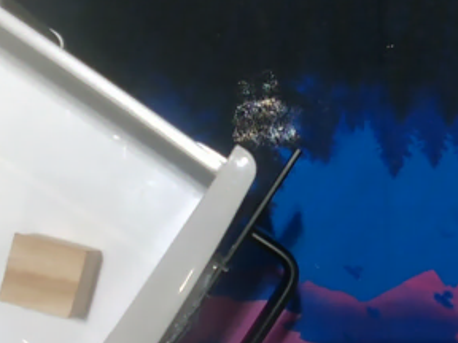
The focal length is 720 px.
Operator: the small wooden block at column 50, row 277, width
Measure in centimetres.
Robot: Somewhere near 3.6 cm.
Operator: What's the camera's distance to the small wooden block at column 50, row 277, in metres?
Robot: About 0.301 m.
